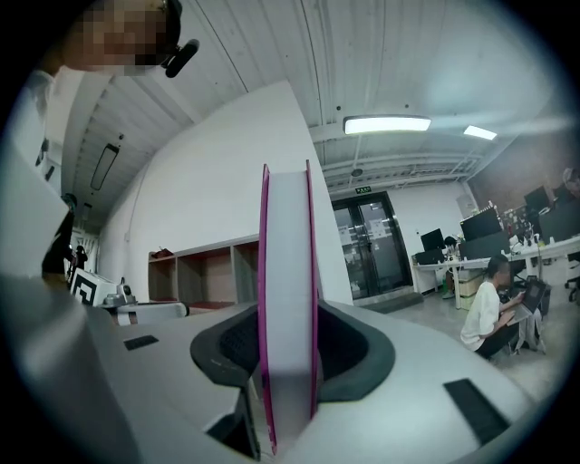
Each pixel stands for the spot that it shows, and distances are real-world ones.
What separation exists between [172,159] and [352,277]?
3.626 meters

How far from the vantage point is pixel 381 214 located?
305.7 centimetres

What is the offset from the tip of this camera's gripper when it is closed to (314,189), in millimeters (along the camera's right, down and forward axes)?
(102, -234, 443)

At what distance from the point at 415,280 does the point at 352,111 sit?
3568mm

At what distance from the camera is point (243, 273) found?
44.3 cm

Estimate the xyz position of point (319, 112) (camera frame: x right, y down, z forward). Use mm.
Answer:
(336, -1487, 1347)

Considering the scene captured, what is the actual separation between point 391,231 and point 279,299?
3.732m

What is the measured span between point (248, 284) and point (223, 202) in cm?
43.7

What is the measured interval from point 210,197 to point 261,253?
77.1cm

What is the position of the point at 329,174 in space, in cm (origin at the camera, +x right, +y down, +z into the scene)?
(67.8, -107.3, 233.0)

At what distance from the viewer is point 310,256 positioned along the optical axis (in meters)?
0.084

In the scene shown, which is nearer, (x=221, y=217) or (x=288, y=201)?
(x=288, y=201)

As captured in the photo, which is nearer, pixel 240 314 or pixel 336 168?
pixel 240 314

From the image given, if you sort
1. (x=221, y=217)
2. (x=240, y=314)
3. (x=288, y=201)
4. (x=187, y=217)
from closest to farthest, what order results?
1. (x=240, y=314)
2. (x=288, y=201)
3. (x=221, y=217)
4. (x=187, y=217)

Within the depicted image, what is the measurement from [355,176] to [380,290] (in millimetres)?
2553

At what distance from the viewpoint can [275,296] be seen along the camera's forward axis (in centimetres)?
8.0

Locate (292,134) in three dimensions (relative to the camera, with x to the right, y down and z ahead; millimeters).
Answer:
(0, -549, 663)

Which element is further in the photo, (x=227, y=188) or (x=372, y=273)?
(x=372, y=273)

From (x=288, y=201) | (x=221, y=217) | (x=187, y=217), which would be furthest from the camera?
(x=187, y=217)

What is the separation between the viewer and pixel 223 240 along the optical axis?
0.594 meters

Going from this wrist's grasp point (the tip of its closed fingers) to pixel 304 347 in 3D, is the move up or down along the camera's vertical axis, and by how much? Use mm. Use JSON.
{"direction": "down", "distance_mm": 20}

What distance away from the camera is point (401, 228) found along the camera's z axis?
2783 mm

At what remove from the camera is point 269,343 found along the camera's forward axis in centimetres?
7.5

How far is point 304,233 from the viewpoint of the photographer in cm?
8.7

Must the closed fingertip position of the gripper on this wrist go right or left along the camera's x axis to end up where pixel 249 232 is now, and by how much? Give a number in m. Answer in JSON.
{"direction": "left", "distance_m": 0.176}

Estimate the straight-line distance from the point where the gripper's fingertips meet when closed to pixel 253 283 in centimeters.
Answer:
42.7

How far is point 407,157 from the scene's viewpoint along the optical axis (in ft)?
6.292
